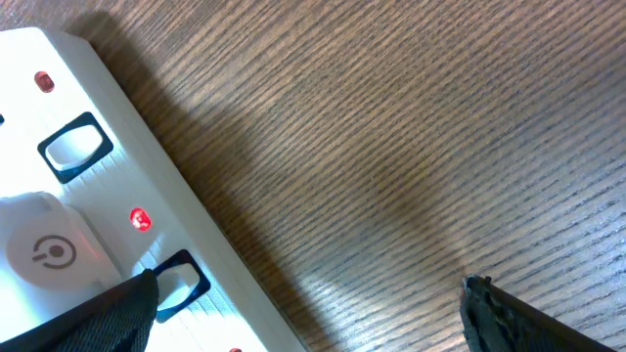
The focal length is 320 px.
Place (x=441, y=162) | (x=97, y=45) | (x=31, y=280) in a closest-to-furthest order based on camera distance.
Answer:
(x=31, y=280) → (x=441, y=162) → (x=97, y=45)

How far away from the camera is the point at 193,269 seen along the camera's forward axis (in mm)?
101

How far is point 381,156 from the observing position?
0.102 m

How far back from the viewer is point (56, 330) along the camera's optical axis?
61 mm

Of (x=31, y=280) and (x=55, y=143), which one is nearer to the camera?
(x=31, y=280)

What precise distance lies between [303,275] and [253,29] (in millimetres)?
87

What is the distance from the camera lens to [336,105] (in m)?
0.103

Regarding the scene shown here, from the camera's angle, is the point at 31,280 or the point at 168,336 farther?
the point at 168,336

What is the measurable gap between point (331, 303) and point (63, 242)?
8.3 cm

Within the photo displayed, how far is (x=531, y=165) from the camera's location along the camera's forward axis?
0.300 ft

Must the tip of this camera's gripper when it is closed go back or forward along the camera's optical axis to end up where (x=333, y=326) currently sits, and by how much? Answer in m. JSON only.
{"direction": "forward", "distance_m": 0.020}

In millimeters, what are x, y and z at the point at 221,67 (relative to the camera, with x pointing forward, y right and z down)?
(111, -31, -37)

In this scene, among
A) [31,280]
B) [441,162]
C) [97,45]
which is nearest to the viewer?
[31,280]

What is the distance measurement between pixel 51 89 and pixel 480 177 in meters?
0.139

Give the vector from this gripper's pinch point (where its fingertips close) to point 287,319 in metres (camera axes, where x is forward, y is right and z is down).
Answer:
(0.023, -0.008, 0.019)

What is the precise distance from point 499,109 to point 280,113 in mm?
67

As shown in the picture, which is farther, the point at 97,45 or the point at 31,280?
the point at 97,45

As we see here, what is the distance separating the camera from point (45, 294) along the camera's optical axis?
0.241 feet

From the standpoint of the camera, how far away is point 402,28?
9.5 centimetres

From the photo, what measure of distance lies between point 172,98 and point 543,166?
124 mm

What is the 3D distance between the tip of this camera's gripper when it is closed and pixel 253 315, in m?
0.024

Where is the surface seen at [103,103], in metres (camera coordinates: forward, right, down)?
(0.105, -0.069, -0.024)

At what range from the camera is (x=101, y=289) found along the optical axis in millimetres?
84

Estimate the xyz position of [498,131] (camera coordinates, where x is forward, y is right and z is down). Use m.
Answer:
(0.092, 0.055, -0.013)

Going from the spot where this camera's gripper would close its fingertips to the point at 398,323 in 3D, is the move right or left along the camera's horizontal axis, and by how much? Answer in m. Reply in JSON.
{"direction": "right", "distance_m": 0.031}

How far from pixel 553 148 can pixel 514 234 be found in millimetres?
27

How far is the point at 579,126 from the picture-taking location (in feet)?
0.286
